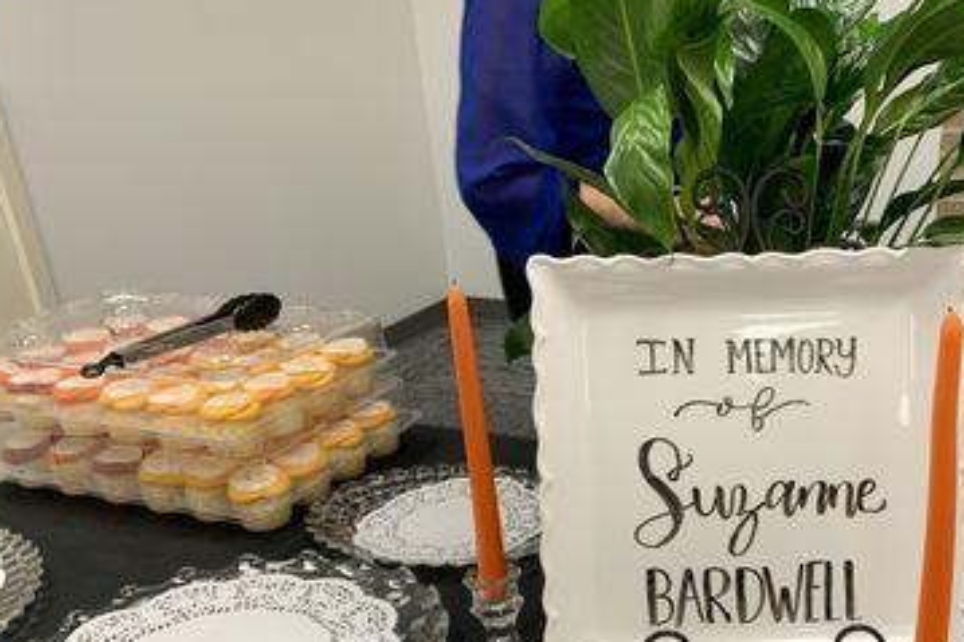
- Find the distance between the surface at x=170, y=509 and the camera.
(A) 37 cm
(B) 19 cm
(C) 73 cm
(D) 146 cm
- D
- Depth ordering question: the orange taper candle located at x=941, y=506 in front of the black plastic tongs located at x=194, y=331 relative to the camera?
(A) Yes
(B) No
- A
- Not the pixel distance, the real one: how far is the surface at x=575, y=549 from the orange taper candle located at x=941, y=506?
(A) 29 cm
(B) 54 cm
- A
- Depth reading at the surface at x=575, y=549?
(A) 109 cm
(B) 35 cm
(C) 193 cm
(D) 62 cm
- A
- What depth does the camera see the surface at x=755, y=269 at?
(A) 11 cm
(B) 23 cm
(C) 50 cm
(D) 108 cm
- D
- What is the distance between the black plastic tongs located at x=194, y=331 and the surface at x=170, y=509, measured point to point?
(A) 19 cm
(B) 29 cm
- A
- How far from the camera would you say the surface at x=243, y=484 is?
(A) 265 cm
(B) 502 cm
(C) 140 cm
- C
